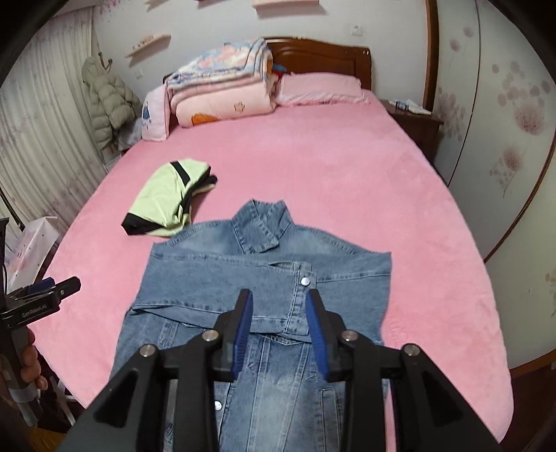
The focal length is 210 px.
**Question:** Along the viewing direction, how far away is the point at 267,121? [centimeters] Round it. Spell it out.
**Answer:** one hundred four centimetres

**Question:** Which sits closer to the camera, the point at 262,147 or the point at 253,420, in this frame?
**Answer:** the point at 253,420

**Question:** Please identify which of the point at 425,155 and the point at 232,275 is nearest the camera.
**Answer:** the point at 232,275

